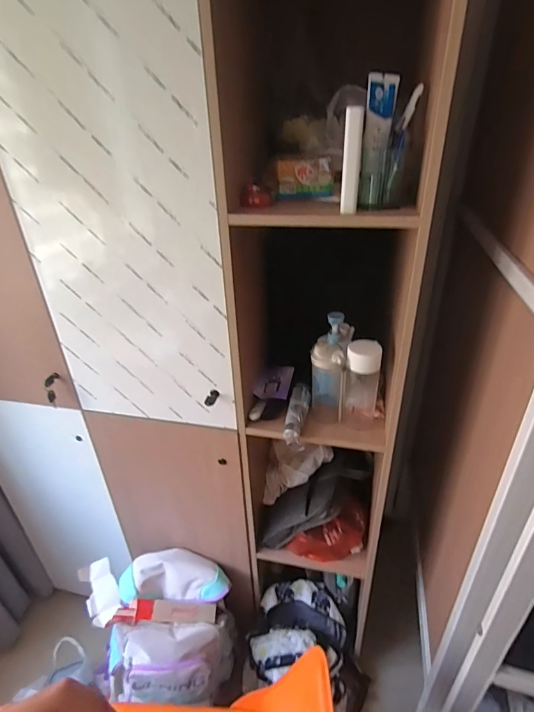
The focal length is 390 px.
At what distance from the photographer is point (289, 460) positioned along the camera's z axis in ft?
3.939

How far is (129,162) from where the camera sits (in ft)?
2.260

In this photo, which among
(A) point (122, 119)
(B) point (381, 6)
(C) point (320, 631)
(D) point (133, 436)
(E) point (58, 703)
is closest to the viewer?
(E) point (58, 703)

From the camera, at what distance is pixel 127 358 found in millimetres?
917

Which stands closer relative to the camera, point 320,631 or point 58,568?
point 320,631

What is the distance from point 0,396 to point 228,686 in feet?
4.064

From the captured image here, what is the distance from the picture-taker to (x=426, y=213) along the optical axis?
24.36 inches

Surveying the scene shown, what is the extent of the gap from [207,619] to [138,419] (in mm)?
642

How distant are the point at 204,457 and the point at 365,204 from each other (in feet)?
2.330

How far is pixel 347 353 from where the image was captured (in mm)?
862

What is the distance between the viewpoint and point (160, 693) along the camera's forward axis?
3.621ft

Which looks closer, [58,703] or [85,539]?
[58,703]

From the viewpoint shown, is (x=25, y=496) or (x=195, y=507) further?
(x=25, y=496)

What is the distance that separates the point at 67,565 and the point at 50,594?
133mm

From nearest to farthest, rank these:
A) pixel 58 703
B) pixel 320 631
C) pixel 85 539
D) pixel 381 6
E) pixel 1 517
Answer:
pixel 58 703 → pixel 381 6 → pixel 320 631 → pixel 1 517 → pixel 85 539

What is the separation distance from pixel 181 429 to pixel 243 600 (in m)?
0.753

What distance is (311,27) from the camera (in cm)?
81.2

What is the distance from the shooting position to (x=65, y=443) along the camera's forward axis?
1.529m

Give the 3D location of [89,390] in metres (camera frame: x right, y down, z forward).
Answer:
(-0.457, 0.090, 1.014)

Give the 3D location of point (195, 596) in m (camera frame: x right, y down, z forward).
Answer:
(-0.210, 0.710, 1.162)

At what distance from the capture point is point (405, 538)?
1.736 m

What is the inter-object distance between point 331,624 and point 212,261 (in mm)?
1242

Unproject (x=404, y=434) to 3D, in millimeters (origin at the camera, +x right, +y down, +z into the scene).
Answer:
(579, 333, 1664)
